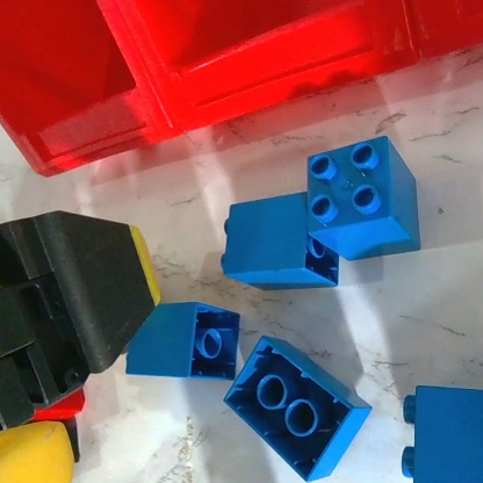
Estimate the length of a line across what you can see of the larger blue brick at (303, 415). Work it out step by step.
Real span ≈ 5.0 cm
Edge pixels: (243, 369), (346, 449)
Span in the image = √((346 − 243)² + (449 − 369)²) = 130 px
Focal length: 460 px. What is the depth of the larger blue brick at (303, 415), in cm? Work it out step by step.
Depth = focal length × real span ÷ span in the image = 460 × 5.0 ÷ 130 = 17.7 cm
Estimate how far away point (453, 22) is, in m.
0.159
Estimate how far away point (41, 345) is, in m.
0.152
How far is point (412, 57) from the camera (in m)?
0.173
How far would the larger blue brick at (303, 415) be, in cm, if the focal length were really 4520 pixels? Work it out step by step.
Depth = focal length × real span ÷ span in the image = 4520 × 5.0 ÷ 130 = 173.8 cm
